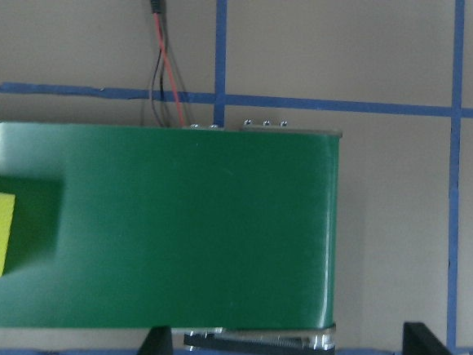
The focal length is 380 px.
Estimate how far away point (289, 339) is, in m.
0.305
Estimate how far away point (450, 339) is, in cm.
38.1
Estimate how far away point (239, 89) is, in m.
0.358
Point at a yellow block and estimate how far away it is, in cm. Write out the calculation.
Pixel: (2, 232)
Edge pixels: (4, 193), (4, 268)
Span in pixels = 268 − 193 = 75 px
True span ≈ 5.4 cm
Depth = focal length × true span / span in pixels = 380 × 5.4 / 75 = 27.4 cm
